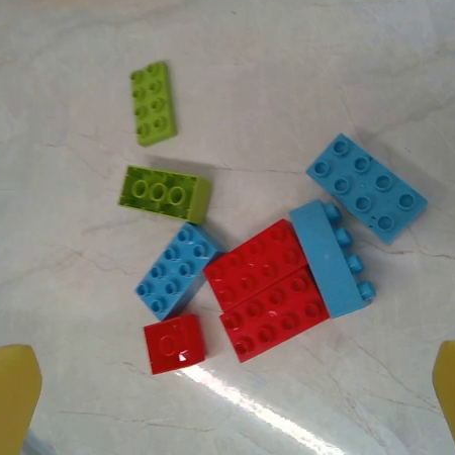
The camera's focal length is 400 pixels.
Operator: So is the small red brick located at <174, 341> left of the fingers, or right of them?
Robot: left
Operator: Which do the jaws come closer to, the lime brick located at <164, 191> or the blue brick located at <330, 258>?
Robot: blue brick
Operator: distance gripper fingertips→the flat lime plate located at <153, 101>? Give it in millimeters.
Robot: 254
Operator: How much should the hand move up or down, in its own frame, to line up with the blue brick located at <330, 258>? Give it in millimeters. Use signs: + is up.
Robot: -44
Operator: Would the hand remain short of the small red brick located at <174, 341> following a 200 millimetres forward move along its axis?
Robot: no
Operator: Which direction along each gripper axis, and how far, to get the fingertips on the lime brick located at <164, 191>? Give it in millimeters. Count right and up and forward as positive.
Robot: (-48, -37, 190)
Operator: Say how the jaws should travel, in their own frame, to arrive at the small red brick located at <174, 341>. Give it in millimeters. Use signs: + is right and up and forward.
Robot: (-37, -115, 127)
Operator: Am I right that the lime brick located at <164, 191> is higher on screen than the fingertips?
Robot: yes
